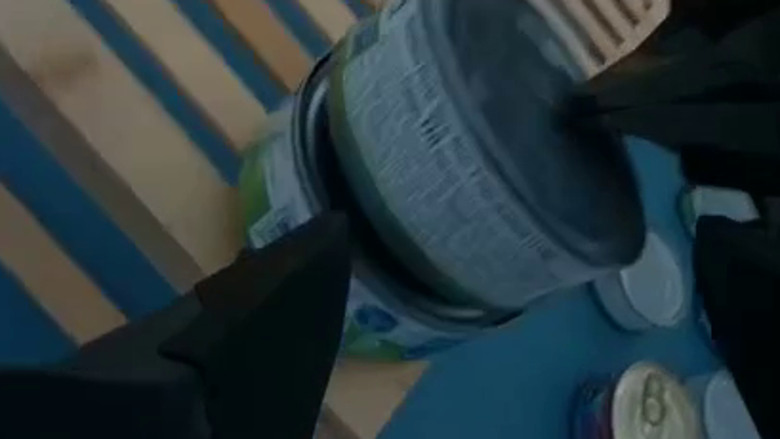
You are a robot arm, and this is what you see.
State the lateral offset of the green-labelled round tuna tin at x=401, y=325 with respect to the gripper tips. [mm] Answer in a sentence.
I need to move sideways to line up with the green-labelled round tuna tin at x=401, y=325, and the move is 26 mm left.
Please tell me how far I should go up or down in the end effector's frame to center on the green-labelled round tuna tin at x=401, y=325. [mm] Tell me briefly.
The gripper should go 34 mm down.
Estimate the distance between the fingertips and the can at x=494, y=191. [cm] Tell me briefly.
The can at x=494, y=191 sits 1.5 cm from the gripper's fingertips.
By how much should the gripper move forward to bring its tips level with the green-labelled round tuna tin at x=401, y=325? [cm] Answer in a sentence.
The green-labelled round tuna tin at x=401, y=325 lies ahead of the gripper tips, along the gripper axis, by 2.3 cm.
